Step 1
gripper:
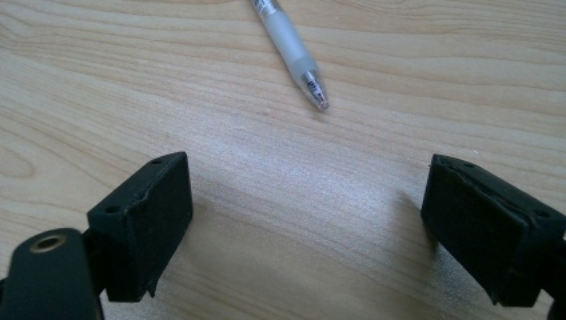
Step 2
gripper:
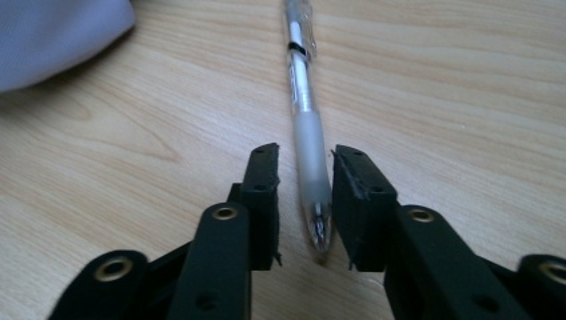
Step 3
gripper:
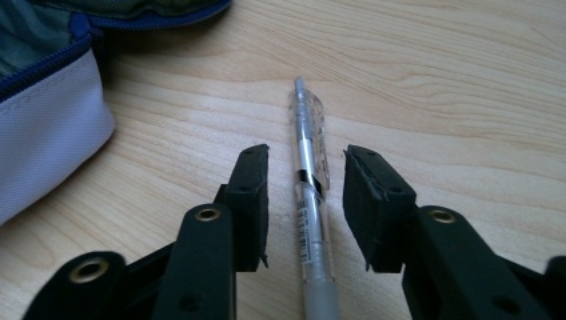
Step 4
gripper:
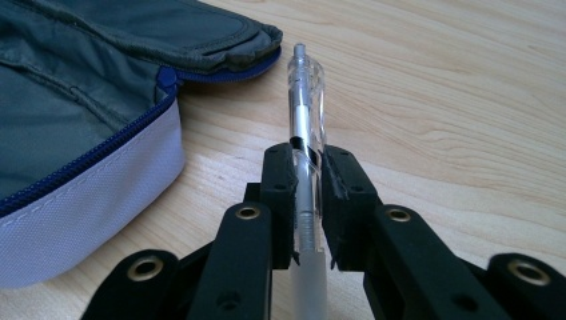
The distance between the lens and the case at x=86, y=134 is 0.165 m.
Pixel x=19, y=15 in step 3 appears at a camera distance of 0.137 m.
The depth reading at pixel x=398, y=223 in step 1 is 0.100 m.
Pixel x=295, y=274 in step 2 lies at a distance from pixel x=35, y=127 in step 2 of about 0.131 m.
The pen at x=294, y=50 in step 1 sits 0.126 m from the camera.
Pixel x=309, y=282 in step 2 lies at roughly 0.100 m from the camera.
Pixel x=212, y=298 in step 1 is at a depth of 0.089 m.
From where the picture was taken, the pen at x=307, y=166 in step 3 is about 0.121 m away.
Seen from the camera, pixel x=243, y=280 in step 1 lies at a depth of 0.092 m.
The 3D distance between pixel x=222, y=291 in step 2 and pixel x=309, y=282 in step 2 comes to 0.059 m.
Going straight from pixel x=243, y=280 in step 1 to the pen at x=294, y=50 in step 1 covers 0.094 m.
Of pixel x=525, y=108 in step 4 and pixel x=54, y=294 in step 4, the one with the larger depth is pixel x=525, y=108 in step 4.
